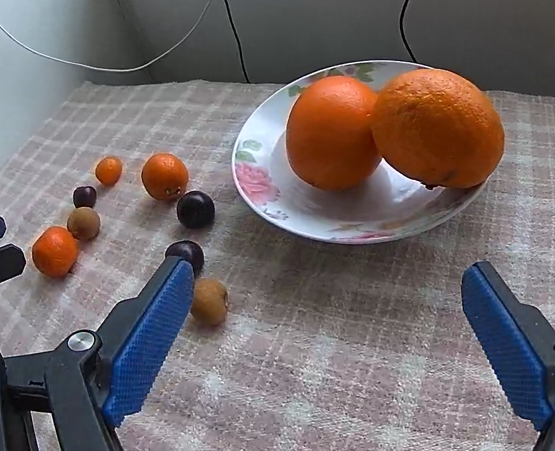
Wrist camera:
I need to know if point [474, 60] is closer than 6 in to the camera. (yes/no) no
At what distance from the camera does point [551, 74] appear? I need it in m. 0.338 m
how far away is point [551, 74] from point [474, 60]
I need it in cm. 10.0 cm
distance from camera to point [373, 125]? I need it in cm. 19.2 cm
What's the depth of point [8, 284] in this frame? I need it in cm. 28.9 cm
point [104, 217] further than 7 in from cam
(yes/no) yes
